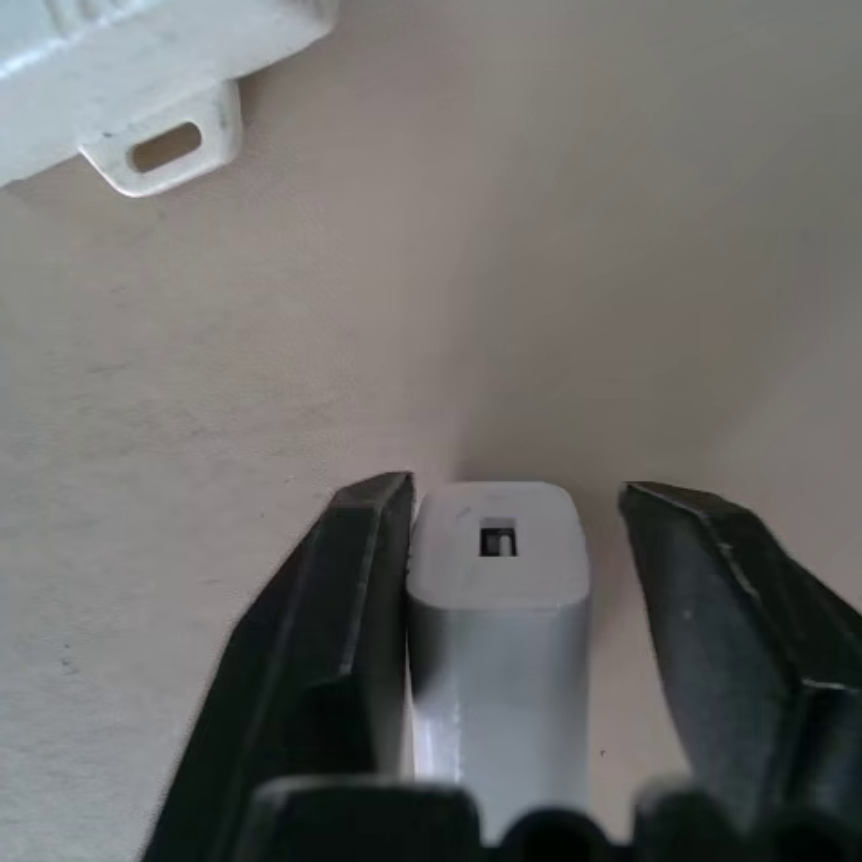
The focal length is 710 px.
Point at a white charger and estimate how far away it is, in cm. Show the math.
Position in the image: (500, 564)
Endpoints: (410, 660), (586, 660)
Apparent size = 586 - 410 = 176 px
True size ≈ 2.1 cm
Distance from the camera = focal length × true size / apparent size = 710 × 2.1 / 176 = 8.5 cm
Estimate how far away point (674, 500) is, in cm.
8.7
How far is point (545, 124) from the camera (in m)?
0.102
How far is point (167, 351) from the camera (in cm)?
11.0
